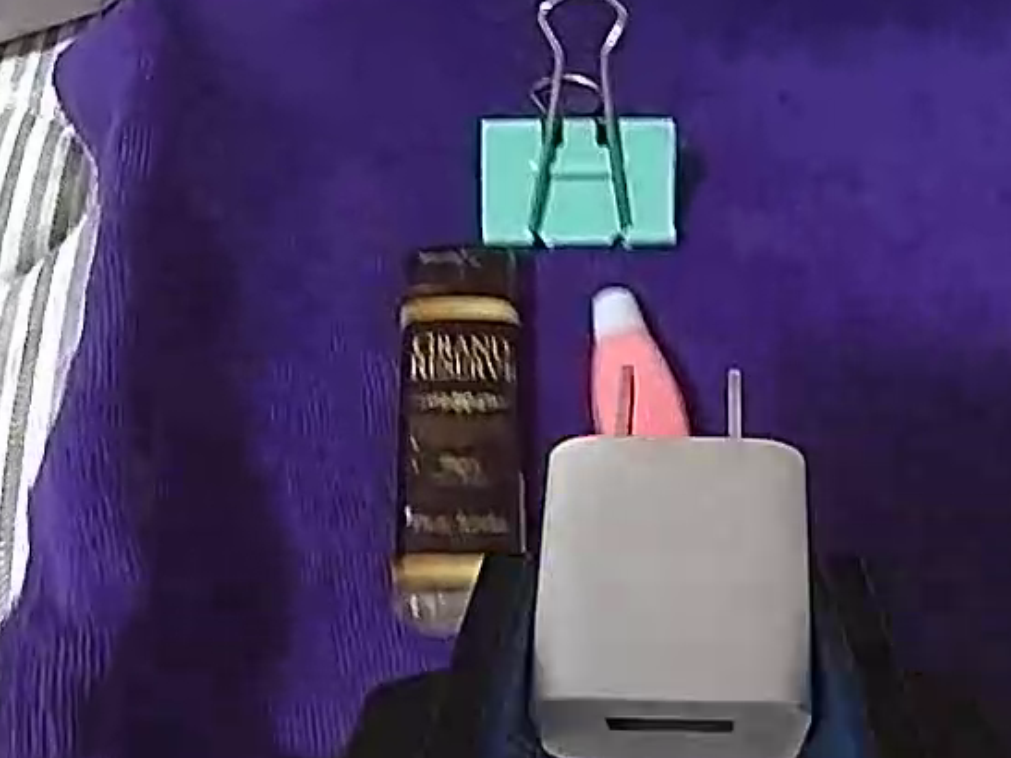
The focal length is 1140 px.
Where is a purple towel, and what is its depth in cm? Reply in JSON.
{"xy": [873, 108], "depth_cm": 28.1}
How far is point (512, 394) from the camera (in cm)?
20.6
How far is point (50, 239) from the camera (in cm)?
23.3
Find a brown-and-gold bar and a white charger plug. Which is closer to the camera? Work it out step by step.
Brown-and-gold bar: pixel (461, 440), depth ≈ 19.8 cm
White charger plug: pixel (673, 607), depth ≈ 10.1 cm
Depths: 10.1 < 19.8
Answer: white charger plug
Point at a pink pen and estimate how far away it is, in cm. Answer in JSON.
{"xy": [636, 376], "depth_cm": 20.9}
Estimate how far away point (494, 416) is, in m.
0.202
